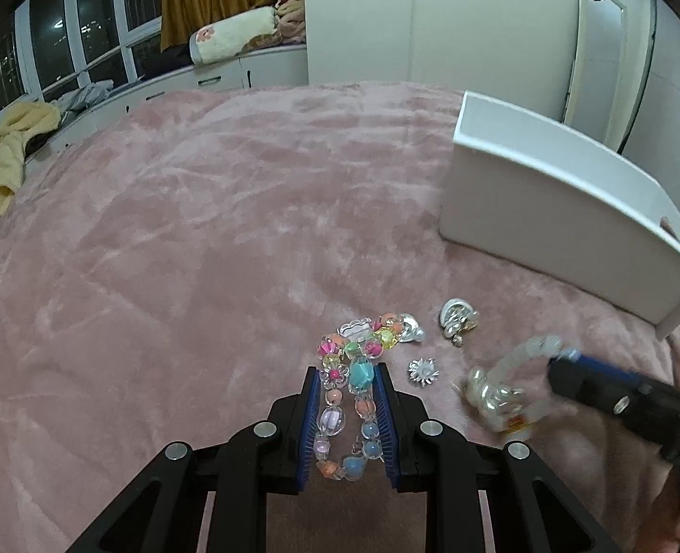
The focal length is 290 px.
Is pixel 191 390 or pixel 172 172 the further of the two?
pixel 172 172

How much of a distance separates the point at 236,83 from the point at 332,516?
1641 millimetres

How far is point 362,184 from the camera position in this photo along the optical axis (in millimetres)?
284

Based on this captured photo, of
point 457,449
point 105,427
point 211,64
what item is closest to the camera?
point 457,449

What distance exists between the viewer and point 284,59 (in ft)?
3.627

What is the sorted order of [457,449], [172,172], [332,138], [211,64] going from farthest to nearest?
[211,64]
[332,138]
[172,172]
[457,449]

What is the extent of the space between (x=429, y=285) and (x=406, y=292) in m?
0.020

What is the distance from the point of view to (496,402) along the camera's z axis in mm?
146

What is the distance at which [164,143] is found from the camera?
36.7cm

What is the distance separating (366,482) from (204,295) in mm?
164

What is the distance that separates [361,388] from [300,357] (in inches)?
2.85

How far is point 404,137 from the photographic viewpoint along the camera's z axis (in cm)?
35.9

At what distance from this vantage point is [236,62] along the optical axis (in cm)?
109.2

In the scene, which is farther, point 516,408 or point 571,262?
point 571,262

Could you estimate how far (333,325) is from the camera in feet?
0.613

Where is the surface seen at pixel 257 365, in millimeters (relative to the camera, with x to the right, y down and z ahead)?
(-50, 53, 166)

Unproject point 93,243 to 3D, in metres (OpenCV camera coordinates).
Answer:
(-0.252, -0.041, 0.218)

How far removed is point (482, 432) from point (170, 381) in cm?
19.7

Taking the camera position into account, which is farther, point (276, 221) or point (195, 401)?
point (276, 221)

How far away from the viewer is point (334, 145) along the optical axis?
344 millimetres

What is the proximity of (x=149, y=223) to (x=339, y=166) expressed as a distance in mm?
208

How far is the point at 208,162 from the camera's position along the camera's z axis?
12.30 inches

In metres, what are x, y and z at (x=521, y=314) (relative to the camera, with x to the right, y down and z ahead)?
(0.138, 0.026, 0.190)
